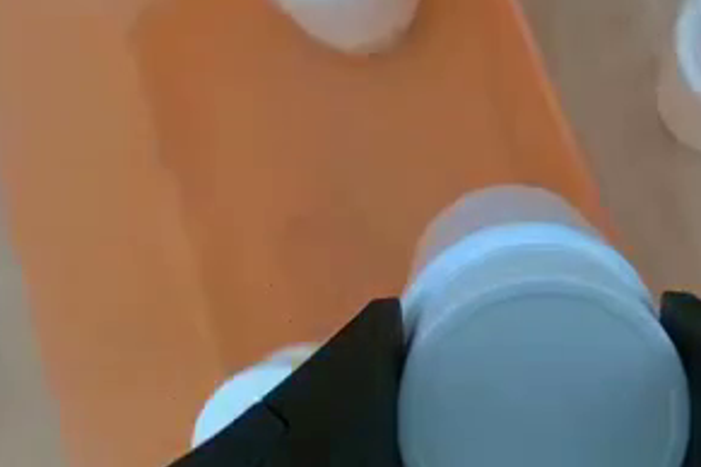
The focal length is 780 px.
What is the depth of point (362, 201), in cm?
23.2
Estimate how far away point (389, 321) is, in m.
0.096
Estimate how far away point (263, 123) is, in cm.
24.0
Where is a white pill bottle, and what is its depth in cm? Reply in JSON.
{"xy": [535, 393], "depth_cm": 8.8}
